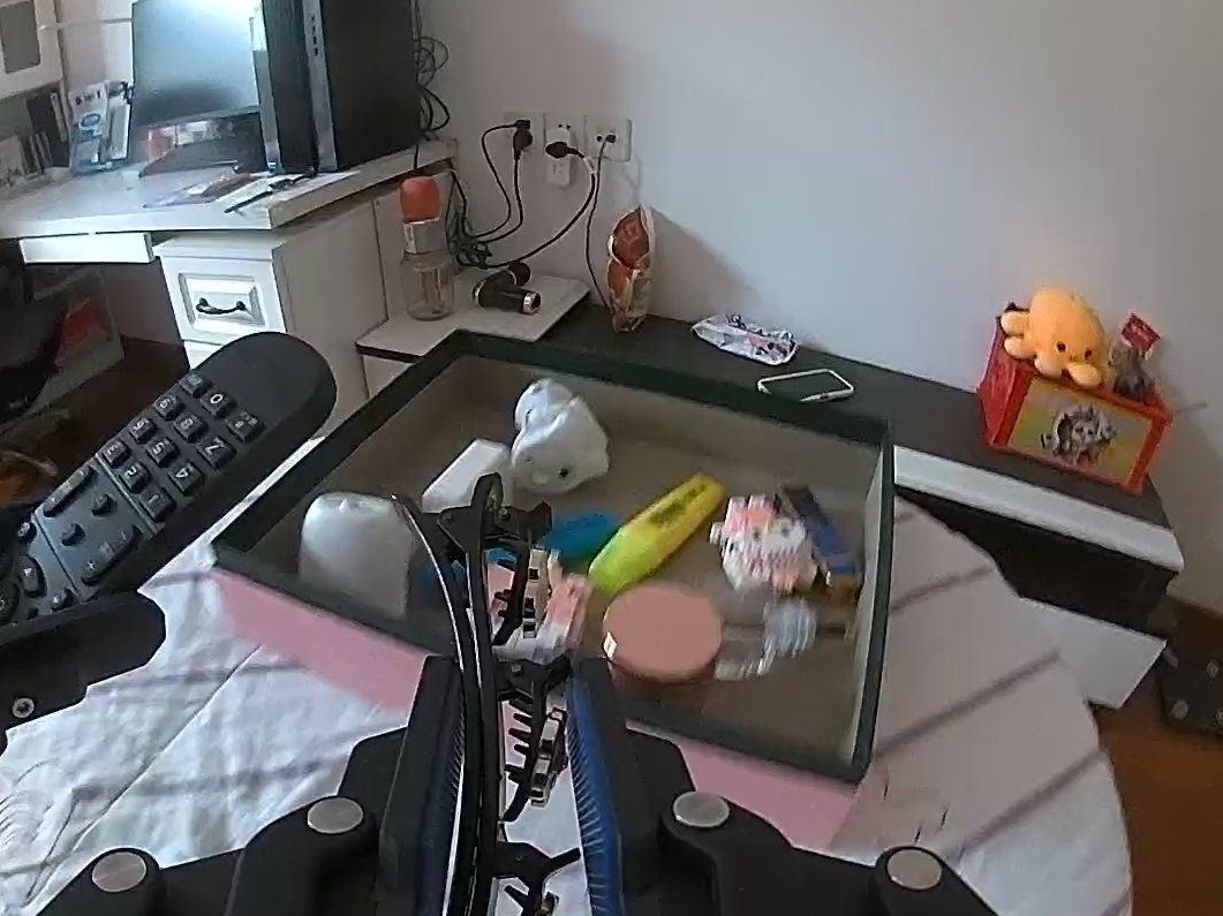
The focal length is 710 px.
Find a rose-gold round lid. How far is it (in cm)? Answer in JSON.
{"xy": [662, 630], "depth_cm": 24.9}
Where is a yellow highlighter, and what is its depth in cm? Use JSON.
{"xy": [662, 527], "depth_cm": 34.8}
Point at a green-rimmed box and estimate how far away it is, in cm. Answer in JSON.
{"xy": [809, 713], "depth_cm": 26.7}
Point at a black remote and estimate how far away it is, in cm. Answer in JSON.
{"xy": [181, 464], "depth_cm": 14.4}
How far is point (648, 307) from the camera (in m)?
1.336
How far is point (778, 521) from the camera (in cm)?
33.3
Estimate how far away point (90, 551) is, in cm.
13.6
